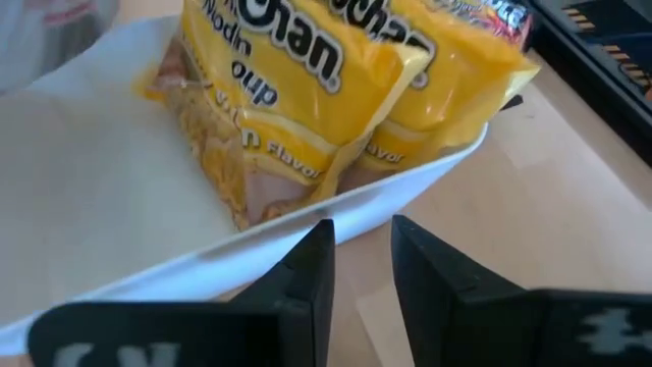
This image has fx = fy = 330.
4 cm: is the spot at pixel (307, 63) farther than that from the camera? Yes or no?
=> yes
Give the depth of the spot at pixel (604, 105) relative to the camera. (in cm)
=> Maybe 25.1 cm.
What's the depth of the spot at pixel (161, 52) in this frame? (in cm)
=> It's 18.8 cm away.
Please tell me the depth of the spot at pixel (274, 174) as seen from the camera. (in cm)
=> Roughly 12.2 cm.
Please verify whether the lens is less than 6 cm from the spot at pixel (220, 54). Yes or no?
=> no
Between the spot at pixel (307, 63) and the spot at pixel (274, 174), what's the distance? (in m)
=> I get 0.040 m.
